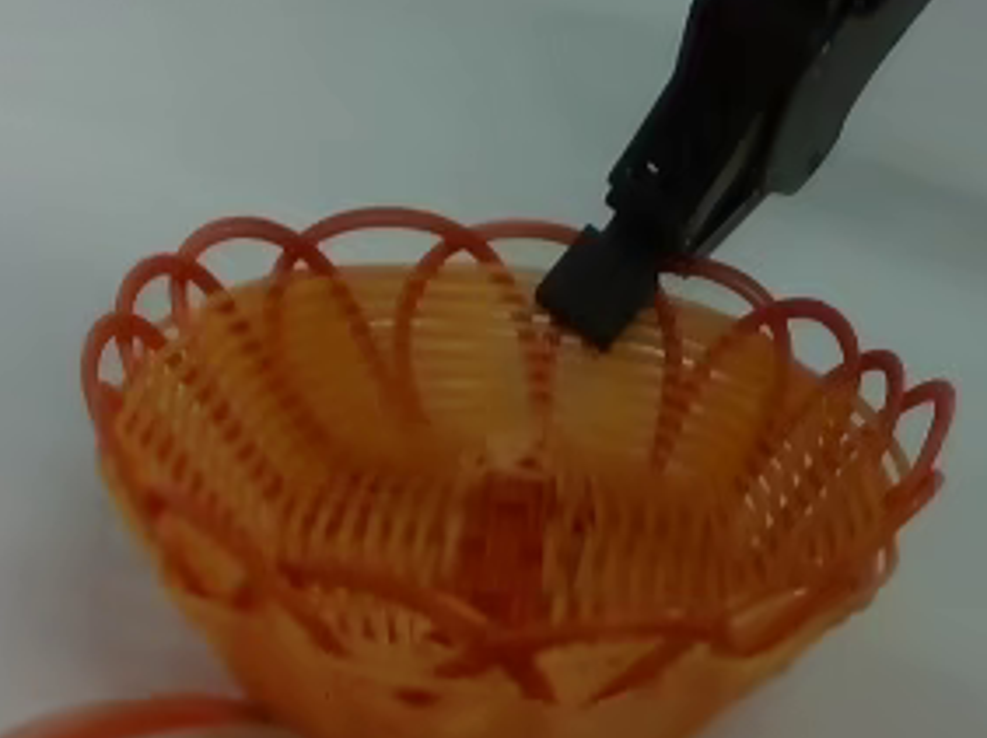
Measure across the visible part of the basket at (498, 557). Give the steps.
Real size ≈ 12.5 cm
Edges: (95, 425), (862, 605)
Size in pixels = √((862 − 95)² + (605 − 425)²) = 788 px
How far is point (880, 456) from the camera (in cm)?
36.8
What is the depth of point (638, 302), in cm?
39.8
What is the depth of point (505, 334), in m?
0.41
